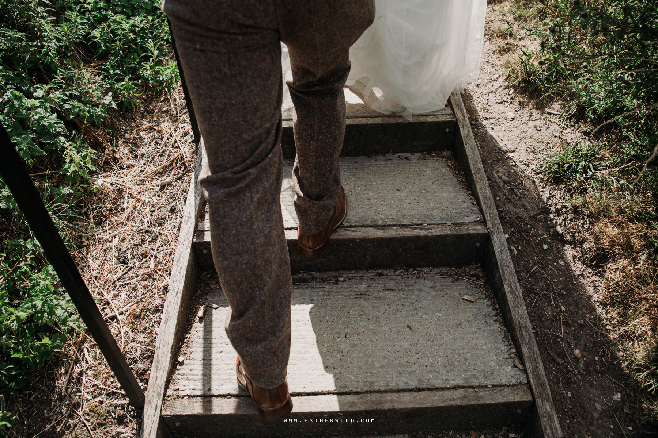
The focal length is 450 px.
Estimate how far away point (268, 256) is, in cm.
87.1
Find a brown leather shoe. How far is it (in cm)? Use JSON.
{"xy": [324, 235], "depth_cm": 127.6}
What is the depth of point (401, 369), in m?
1.181
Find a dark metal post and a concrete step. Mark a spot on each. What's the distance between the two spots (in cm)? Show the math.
Dark metal post: at (185, 88), depth ≈ 139.5 cm
Concrete step: at (385, 219), depth ≈ 137.5 cm
Difference in the image plane ≈ 74.3 cm
Depth difference = 139.5 - 137.5 = 2.0 cm
Straight-line distance = sqrt(difference in the image plane^2 + depth difference^2) = sqrt(74.3^2 + 2.0^2) = 74.3 cm
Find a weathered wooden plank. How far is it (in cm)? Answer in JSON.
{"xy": [379, 248], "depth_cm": 135.0}
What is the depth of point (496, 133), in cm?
168.7
